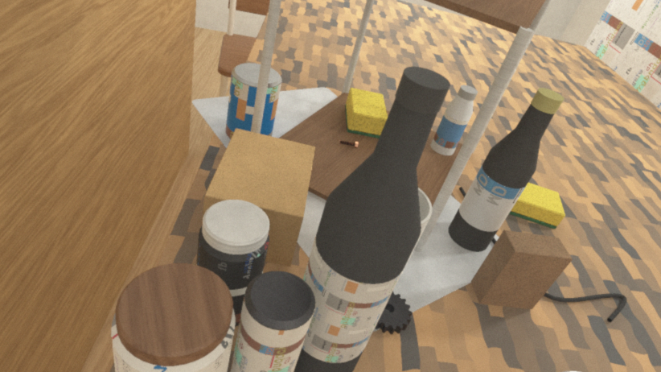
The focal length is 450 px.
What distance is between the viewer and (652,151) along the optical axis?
3.517 feet

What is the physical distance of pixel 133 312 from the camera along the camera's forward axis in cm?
29.8

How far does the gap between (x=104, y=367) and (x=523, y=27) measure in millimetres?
1335

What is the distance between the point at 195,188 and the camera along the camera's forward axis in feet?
1.974

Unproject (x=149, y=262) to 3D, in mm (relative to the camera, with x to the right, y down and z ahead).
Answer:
(-634, 268, 1565)

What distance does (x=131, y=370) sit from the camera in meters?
0.293

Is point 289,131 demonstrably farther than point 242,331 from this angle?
Yes

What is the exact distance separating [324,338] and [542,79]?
3.927 ft

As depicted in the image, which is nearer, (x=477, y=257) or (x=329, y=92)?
(x=477, y=257)

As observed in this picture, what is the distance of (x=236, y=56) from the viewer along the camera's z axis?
1.956 meters

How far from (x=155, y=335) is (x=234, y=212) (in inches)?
5.46

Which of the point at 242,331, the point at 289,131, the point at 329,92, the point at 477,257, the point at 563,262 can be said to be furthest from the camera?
the point at 329,92

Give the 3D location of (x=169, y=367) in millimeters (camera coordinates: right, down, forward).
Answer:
(-105, 118, 291)

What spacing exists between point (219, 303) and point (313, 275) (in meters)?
0.080

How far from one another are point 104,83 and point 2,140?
0.369 meters

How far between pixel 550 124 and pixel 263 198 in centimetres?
83.2

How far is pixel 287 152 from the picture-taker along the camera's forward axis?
0.572 meters

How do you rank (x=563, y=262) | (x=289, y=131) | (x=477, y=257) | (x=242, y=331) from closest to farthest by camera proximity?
1. (x=242, y=331)
2. (x=563, y=262)
3. (x=477, y=257)
4. (x=289, y=131)

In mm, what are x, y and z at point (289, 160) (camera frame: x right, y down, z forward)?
(-52, -32, 559)

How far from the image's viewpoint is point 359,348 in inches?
15.91

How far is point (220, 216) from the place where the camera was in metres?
0.396

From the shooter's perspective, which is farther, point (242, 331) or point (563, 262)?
point (563, 262)

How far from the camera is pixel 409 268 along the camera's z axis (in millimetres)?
577
